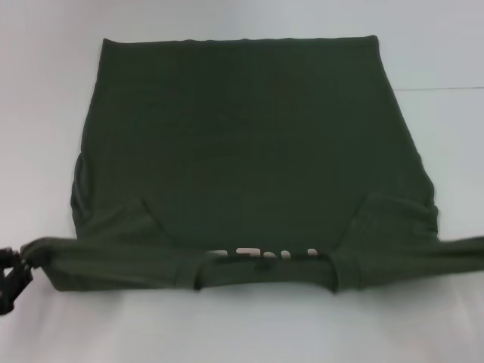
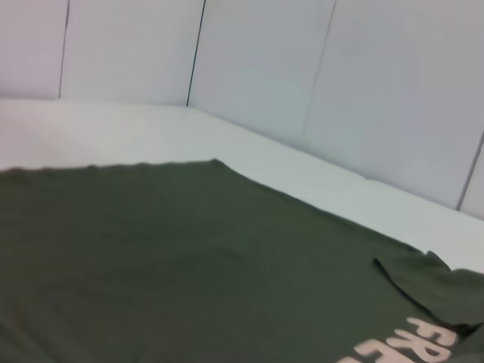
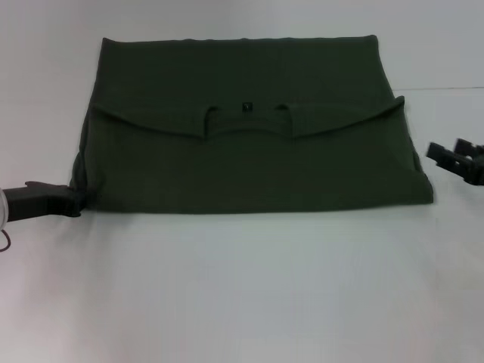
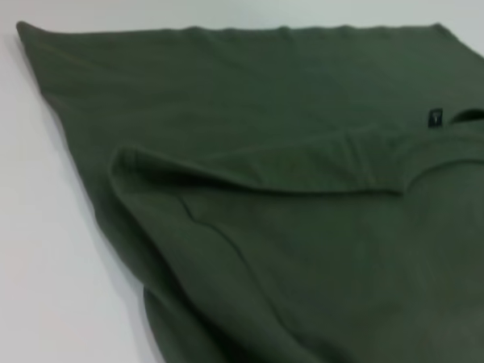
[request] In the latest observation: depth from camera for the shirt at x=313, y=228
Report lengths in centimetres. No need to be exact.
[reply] Roughly 30 cm.
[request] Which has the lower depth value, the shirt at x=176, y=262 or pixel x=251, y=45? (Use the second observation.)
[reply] Looks like the shirt at x=176, y=262.
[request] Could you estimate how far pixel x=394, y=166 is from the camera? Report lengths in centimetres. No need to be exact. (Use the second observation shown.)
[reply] Estimated at 100 cm.
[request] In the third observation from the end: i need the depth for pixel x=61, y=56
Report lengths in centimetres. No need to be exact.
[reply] Roughly 106 cm.
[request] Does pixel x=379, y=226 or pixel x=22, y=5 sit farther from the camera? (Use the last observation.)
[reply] Pixel x=22, y=5, I'd say.
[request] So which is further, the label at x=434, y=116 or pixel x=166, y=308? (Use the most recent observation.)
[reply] The label at x=434, y=116.
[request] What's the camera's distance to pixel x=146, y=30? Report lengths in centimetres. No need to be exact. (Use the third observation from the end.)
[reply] 119 cm.
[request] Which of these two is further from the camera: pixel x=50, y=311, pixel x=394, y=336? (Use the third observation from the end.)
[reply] pixel x=394, y=336
